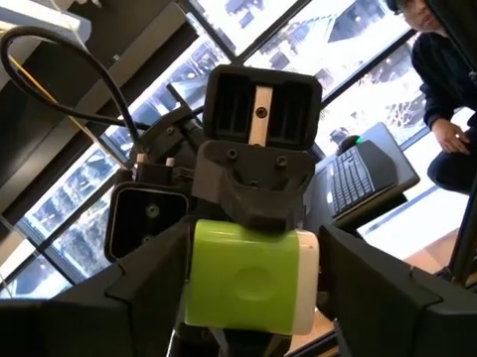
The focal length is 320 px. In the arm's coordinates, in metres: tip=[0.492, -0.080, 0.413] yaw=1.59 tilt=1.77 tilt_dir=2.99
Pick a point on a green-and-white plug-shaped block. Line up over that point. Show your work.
Green-and-white plug-shaped block: pixel (251, 291)
Spot straight below the gripper: (252, 237)
Gap right in the image ≈ -0.008 m
Gap up in the image ≈ -0.018 m
Image right, in the arm's axes = (cos(yaw), sin(yaw)) = (cos(1.59), sin(1.59)) = (-0.019, 1.000)
Image up, in the arm's axes = (-sin(yaw), cos(yaw)) = (-1.000, -0.019)
Move = gap right × image right + gap up × image up = -0.008 × (-0.019, 1.000) + (-0.018) × (-1.000, -0.019) = (0.018, -0.008) m
Target = tip + move = (0.492, -0.080) + (0.018, -0.008) = (0.510, -0.088) m
Distance to move = √(0.018² + (-0.008)²) = 0.01970 m
Lined up to begin with (within 0.02 m)? 0.01970 < 0.02, so yes
